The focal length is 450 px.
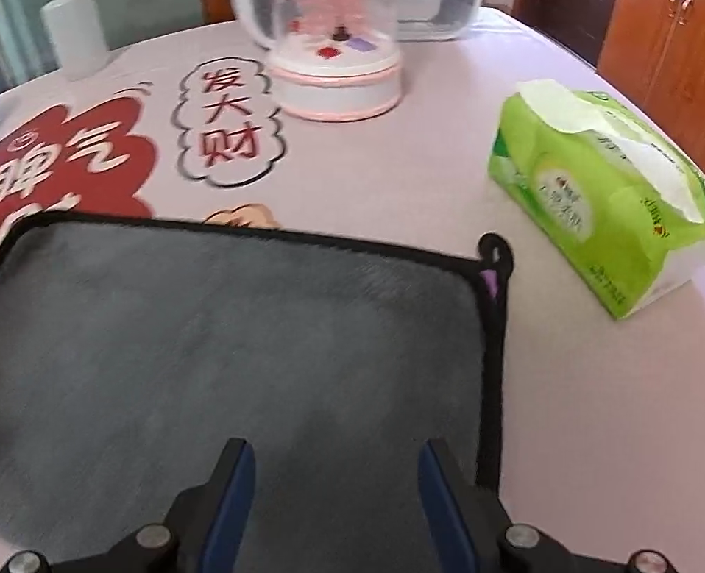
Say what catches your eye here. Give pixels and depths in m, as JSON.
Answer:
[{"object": "tissue pack", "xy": [607, 195], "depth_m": 0.196}, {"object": "towel", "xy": [188, 357], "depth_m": 0.190}, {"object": "domed ornament", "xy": [335, 26], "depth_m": 0.294}]

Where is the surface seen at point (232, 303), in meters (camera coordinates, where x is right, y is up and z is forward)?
(-0.057, -0.008, 0.209)

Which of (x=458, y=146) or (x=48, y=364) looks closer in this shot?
(x=48, y=364)

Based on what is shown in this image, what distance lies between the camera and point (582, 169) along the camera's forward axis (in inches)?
8.12

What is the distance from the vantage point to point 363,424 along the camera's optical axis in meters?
0.170

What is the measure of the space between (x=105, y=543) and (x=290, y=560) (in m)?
0.071

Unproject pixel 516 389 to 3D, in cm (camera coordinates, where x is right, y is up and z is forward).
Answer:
(7.6, -4.6, 19.3)

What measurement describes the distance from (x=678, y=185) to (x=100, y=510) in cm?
30.4

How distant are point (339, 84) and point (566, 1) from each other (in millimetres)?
2963

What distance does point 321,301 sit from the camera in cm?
21.0

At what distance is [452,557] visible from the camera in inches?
3.09

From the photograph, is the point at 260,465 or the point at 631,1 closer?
the point at 260,465

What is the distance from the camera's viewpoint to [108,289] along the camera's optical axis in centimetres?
21.3

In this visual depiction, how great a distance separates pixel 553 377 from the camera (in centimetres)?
19.7

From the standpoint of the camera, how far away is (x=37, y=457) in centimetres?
14.9

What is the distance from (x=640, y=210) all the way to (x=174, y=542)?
22.3 centimetres

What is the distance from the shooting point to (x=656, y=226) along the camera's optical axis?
0.178 meters
